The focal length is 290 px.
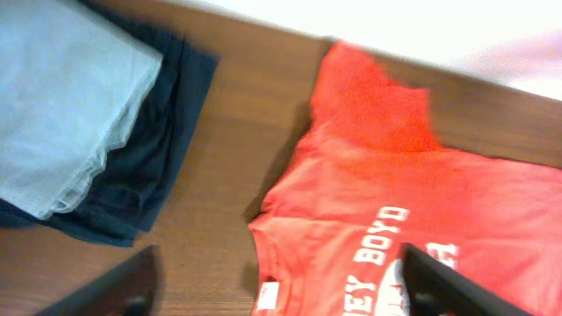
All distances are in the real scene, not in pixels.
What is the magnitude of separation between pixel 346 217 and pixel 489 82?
36.5cm

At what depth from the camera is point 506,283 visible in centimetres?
47.0

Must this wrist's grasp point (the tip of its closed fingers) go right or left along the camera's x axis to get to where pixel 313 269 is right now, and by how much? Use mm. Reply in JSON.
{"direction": "right", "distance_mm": 46}

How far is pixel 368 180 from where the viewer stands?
16.68 inches

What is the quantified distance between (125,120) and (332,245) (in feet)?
1.00

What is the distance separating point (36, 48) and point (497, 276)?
69.3 centimetres

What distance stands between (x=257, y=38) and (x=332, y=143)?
0.19 m

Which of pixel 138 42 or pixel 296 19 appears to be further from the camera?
pixel 296 19

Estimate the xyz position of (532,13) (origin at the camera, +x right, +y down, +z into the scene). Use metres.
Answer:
(0.295, -0.171, 0.332)

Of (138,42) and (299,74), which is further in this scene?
(299,74)

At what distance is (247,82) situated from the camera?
0.40m

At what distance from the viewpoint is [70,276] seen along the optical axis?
328 millimetres

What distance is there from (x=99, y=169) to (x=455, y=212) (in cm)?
50.9

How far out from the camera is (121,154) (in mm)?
319

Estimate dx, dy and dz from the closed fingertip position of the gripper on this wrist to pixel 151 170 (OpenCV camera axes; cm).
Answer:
(-14.6, -2.0, 22.7)

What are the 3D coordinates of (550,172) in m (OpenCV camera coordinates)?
(0.489, 0.025, 0.514)

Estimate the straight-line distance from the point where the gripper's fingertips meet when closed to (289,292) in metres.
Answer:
0.32

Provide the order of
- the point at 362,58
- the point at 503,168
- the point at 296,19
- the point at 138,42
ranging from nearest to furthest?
the point at 138,42, the point at 296,19, the point at 362,58, the point at 503,168

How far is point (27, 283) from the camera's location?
1.045 feet

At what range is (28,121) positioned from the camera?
0.897 ft

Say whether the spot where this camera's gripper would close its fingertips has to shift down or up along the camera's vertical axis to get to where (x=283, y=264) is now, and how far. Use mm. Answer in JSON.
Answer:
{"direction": "down", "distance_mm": 109}

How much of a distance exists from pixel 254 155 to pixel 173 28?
0.20m

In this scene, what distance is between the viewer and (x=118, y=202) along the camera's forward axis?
31.6 centimetres

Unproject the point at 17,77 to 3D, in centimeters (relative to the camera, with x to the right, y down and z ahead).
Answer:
(-25.2, -7.7, 26.9)

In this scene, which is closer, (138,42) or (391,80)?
(138,42)

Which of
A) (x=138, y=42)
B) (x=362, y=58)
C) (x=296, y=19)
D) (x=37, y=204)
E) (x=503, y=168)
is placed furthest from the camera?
(x=503, y=168)

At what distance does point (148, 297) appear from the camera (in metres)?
0.09
